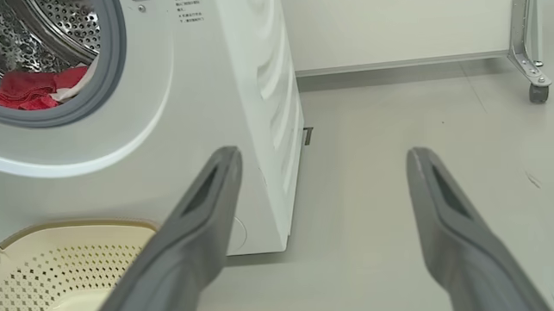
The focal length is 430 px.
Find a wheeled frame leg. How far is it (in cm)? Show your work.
Pixel: (538, 81)
Endpoints: (511, 2), (539, 102)
Span in pixels = √((539 - 511)² + (102 - 2)²) = 104 px
True span ≈ 25.5 cm
Distance = focal length · true span / span in pixels = 430 · 25.5 / 104 = 105.4 cm
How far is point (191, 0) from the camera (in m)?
0.475
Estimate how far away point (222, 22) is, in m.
0.491
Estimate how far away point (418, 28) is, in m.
1.073
